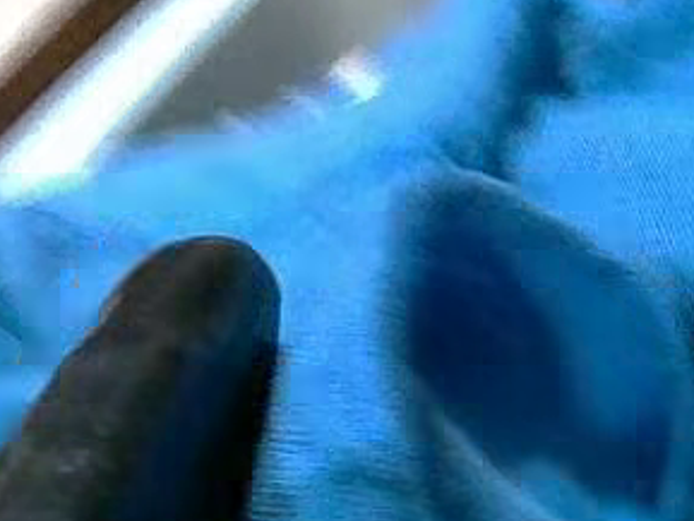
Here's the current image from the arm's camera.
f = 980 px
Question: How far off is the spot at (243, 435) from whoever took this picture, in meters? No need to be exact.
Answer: 0.08

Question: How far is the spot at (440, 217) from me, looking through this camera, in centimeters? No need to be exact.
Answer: 9

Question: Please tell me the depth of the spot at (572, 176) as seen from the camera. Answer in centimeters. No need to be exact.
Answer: 12

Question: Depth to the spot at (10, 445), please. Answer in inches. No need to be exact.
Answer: 3

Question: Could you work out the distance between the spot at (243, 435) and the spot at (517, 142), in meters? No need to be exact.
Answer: 0.07

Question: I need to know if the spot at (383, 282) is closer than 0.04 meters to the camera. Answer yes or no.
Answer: No.

